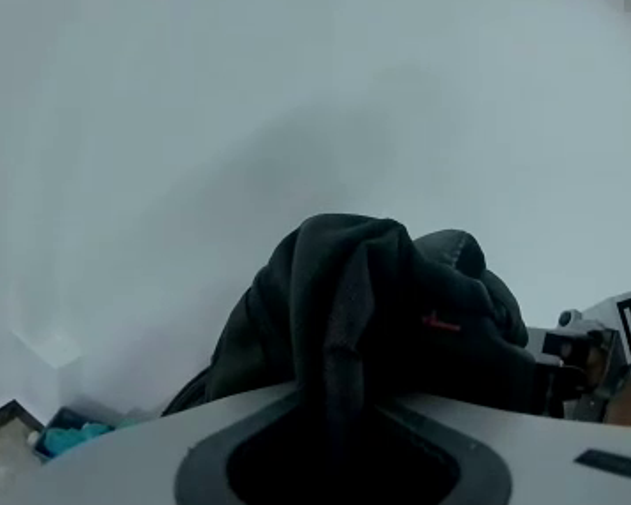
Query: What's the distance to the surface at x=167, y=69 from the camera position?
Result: About 508 millimeters.
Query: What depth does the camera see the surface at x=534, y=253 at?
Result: About 562 millimeters.
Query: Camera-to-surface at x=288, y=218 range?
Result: About 566 millimeters.
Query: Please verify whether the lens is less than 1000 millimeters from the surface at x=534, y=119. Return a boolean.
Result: True
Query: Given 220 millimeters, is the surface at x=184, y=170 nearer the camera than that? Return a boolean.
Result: False
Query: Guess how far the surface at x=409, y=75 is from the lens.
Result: About 512 millimeters.
